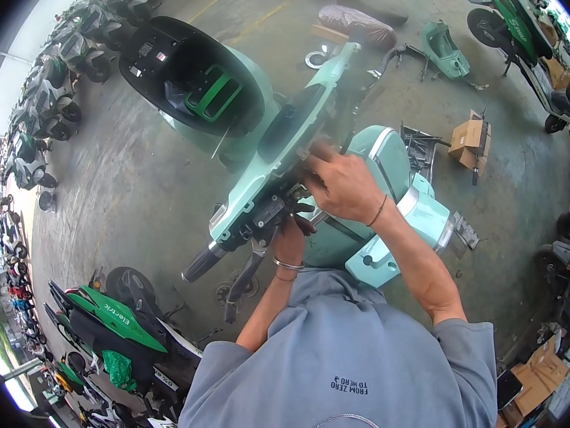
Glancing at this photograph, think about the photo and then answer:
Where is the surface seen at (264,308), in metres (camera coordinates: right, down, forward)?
(-0.041, 0.179, 0.392)

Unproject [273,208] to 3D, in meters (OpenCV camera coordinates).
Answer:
(-0.017, -0.007, 0.310)

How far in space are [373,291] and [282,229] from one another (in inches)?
12.97

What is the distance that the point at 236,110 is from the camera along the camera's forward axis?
67.5cm

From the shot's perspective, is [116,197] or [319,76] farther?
[116,197]

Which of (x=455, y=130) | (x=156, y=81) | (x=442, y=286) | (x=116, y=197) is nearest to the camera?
(x=442, y=286)

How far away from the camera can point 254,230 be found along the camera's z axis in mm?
330

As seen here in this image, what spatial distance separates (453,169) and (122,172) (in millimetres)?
2707

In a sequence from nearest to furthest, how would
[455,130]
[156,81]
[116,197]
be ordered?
1. [156,81]
2. [455,130]
3. [116,197]

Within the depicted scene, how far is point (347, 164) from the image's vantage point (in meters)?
0.274

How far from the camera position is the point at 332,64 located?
1.002 ft

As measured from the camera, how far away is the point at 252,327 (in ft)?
1.299

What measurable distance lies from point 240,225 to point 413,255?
26.5 cm

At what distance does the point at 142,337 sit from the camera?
964mm

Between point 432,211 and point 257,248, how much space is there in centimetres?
44.1

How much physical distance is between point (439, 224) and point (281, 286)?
403mm

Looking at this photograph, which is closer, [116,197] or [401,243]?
[401,243]

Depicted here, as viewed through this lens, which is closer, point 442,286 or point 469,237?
point 442,286

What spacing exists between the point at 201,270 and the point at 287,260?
0.158m

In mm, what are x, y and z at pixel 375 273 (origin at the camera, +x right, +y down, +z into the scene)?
(202, 134, 454)

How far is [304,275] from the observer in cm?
53.0

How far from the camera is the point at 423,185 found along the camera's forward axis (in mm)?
577

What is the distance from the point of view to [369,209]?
271 mm
